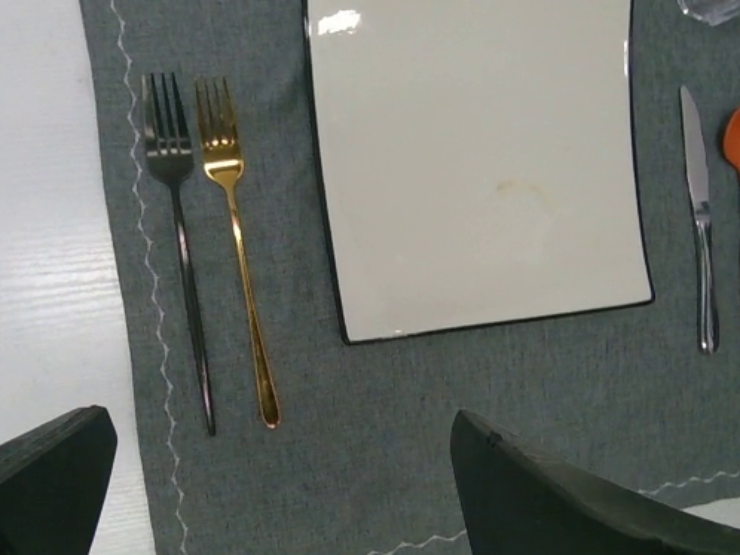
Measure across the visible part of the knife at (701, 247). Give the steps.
Real size ≈ 18.5 cm
Edges: (690, 92), (710, 353)
Apparent size = √((710 − 690)² + (353 − 92)²) = 262 px
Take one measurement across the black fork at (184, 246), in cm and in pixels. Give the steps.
Real size ≈ 22.1 cm
Edges: (156, 75), (215, 432)
Apparent size = √((215 − 156)² + (432 − 75)²) = 362 px
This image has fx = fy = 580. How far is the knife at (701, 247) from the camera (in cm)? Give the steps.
Depth = focal length × real size ÷ apparent size = 580 × 18.5 ÷ 262 = 41.0 cm
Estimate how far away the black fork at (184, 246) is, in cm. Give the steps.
Depth = focal length × real size ÷ apparent size = 580 × 22.1 ÷ 362 = 35.4 cm
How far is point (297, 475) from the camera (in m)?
0.381
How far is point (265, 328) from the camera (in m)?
0.370
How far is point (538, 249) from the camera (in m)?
0.384
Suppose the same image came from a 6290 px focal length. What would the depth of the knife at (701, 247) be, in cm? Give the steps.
Depth = focal length × real size ÷ apparent size = 6290 × 18.5 ÷ 262 = 444.1 cm
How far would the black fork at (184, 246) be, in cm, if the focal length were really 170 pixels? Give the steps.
Depth = focal length × real size ÷ apparent size = 170 × 22.1 ÷ 362 = 10.4 cm
